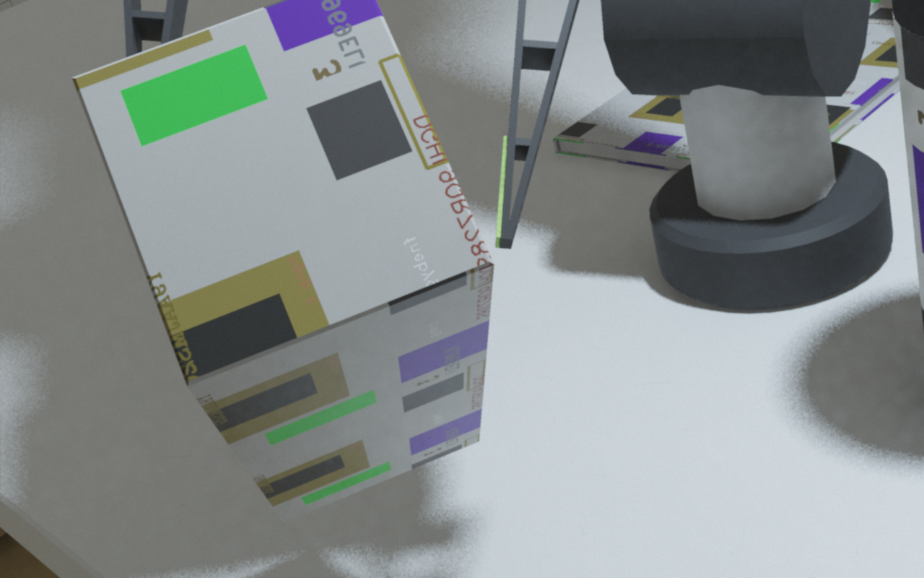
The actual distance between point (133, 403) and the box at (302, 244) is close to 16.7 in.
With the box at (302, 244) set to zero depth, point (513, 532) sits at 9.7 in.
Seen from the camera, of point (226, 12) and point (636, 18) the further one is point (226, 12).
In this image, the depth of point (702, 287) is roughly 26.2 in.
